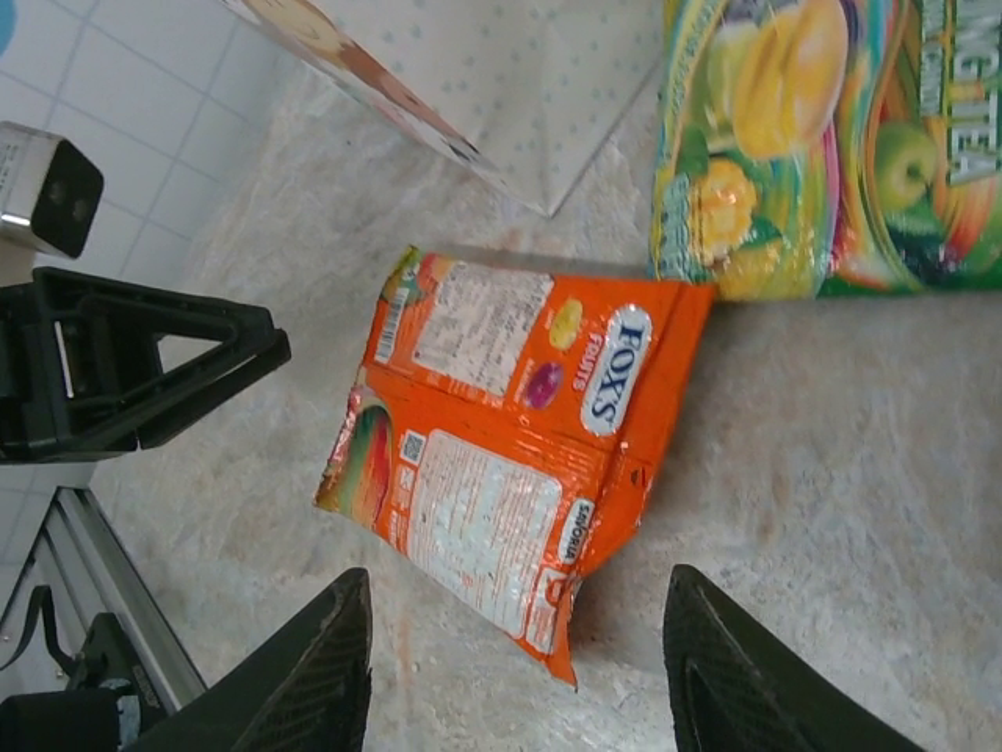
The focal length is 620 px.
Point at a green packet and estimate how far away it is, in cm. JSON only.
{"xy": [830, 163], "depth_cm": 17.3}
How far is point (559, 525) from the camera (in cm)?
20.3
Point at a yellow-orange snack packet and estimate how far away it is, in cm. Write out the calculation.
Location: (517, 398)
Opposite edges: (452, 593), (555, 274)
Size in pixels = sqrt((555 - 452)^2 + (593 - 274)^2) = 335 px
Actual size ≈ 12.5 cm
Distance = focal length * actual size / size in pixels = 620 * 12.5 / 335 = 23.1 cm
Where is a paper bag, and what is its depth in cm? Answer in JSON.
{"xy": [517, 86], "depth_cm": 23.2}
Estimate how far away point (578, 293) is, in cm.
21.9
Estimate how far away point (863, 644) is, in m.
0.158
